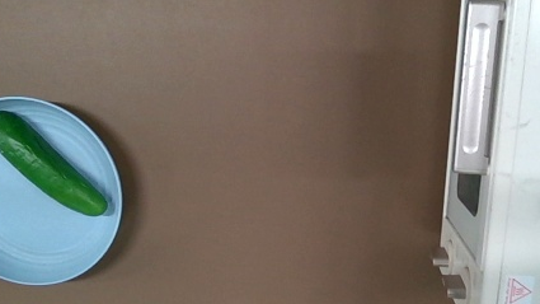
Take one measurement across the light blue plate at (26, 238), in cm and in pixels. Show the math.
True size ≈ 22.4 cm
Opposite edges: (26, 98), (26, 284)
Size in the image = 284 - 98 = 186 px
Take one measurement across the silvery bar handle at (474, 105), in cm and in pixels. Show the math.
True size ≈ 13.3 cm
Opposite edges: (467, 172), (486, 0)
Size in the image = √((486 - 467)² + (172 - 0)²) = 173 px
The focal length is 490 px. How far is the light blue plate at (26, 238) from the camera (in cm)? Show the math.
Depth = focal length × true size / size in the image = 490 × 22.4 / 186 = 59.0 cm
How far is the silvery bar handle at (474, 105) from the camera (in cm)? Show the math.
Depth = focal length × true size / size in the image = 490 × 13.3 / 173 = 37.7 cm
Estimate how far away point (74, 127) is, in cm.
56.6
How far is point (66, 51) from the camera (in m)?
0.561
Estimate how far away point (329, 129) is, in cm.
57.6
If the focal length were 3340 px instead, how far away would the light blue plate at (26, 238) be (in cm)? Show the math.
Depth = focal length × true size / size in the image = 3340 × 22.4 / 186 = 402.2 cm
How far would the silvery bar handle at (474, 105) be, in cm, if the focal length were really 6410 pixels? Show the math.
Depth = focal length × true size / size in the image = 6410 × 13.3 / 173 = 492.8 cm
